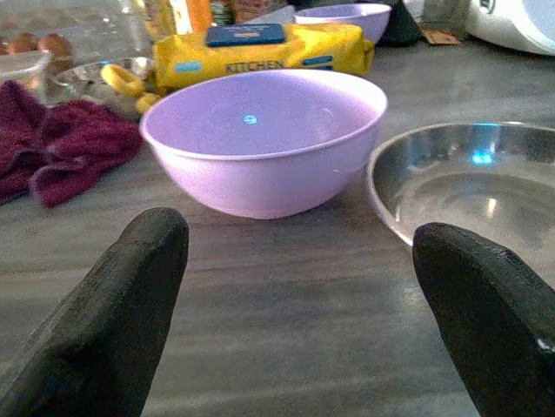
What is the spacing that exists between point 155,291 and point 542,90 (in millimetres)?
430

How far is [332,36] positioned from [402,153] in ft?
0.713

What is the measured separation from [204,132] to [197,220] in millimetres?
60

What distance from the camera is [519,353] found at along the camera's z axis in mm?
61

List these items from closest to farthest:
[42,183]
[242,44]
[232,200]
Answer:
[232,200] → [42,183] → [242,44]

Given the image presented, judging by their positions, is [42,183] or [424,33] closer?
[42,183]

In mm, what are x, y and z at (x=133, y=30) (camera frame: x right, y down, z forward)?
(-259, -320, 639)

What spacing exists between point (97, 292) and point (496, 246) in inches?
3.19

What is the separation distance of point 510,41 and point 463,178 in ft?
1.141

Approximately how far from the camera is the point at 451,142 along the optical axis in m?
0.230

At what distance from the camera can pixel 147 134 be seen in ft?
0.606

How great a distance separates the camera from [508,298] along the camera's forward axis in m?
0.064

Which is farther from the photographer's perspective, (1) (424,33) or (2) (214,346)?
(1) (424,33)

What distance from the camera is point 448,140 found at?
0.757ft

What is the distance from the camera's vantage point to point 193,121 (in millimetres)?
239

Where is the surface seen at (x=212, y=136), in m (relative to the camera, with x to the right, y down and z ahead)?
(-0.044, -0.049, 0.244)

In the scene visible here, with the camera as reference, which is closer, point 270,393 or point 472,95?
point 270,393

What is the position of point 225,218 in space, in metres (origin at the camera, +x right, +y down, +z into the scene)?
(-0.033, 0.006, 0.228)

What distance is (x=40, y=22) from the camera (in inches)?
25.71

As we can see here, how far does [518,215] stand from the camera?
0.198 m

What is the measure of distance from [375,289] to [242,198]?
7.8 centimetres

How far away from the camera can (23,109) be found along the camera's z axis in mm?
305

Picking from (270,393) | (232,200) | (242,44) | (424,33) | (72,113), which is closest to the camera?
(270,393)
